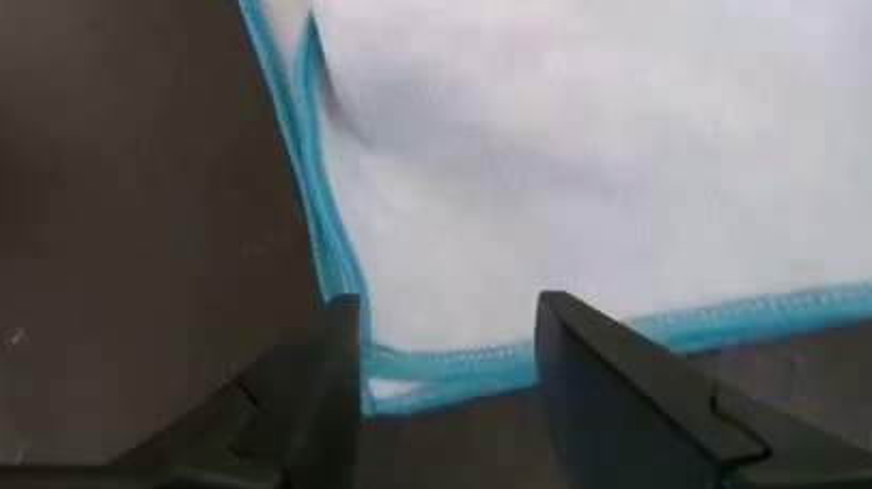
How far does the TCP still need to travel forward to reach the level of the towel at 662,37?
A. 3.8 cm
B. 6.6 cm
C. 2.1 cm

B.

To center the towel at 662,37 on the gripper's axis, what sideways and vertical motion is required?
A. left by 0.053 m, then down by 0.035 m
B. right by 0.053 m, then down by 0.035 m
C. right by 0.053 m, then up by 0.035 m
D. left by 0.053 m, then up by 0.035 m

C.

